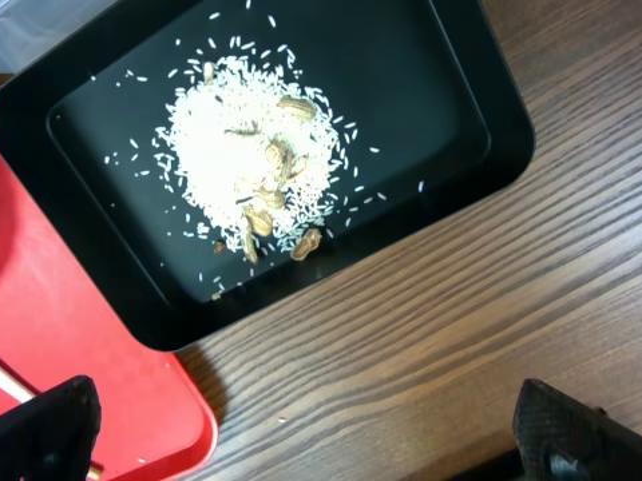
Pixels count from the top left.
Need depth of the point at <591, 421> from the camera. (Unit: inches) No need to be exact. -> 3 in
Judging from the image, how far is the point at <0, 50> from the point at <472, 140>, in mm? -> 273 mm
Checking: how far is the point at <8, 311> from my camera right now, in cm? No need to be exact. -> 32 cm
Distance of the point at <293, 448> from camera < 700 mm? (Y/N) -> Y
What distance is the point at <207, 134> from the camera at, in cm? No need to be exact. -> 27 cm
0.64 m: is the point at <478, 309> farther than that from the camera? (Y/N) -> N
